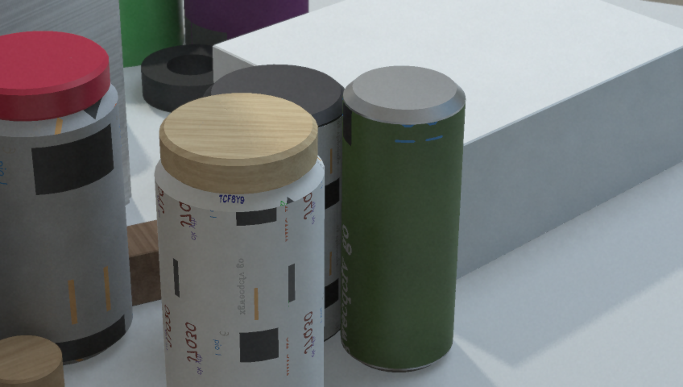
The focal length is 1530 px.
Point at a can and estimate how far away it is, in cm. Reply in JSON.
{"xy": [400, 216], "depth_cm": 65.9}
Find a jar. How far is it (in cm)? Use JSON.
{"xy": [241, 243], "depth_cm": 58.0}
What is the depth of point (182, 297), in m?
0.602
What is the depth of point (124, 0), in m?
0.978
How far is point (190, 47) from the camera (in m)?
0.981
